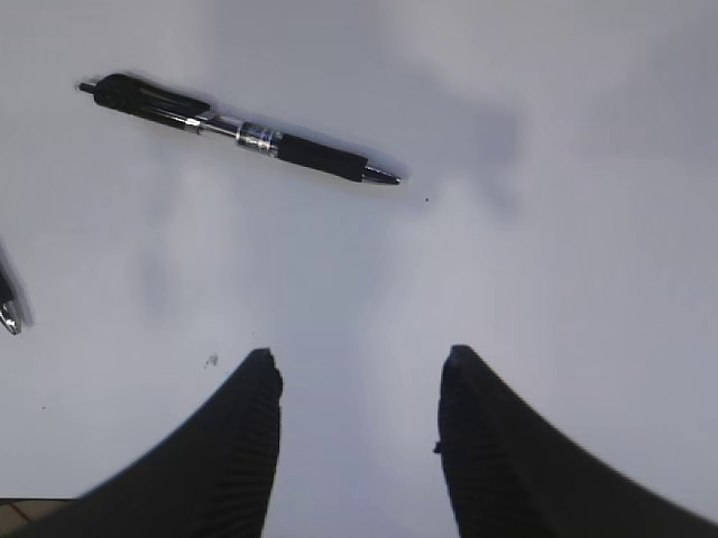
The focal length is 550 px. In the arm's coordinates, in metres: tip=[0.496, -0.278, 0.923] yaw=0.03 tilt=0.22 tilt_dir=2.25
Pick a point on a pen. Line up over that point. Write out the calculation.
Pen: at (241, 135)
Spot straight below the gripper: (389, 232)
Gap right in the image ≈ -0.065 m
Gap up in the image ≈ 0.043 m
Image right, in the arm's axes = (cos(yaw), sin(yaw)) = (cos(0.03), sin(0.03)) = (1.000, 0.030)
Image up, in the arm's axes = (-sin(yaw), cos(yaw)) = (-0.030, 1.000)
Move = gap right × image right + gap up × image up = -0.065 × (1.000, 0.030) + 0.043 × (-0.030, 1.000) = (-0.066, 0.041) m
Goal = tip + move = (0.496, -0.278) + (-0.066, 0.041) = (0.430, -0.237) m
Distance to move = √((-0.066)² + 0.041²) = 0.078 m
Lined up before the move (within 0.02 m)? 0.078 ≥ 0.02, so no
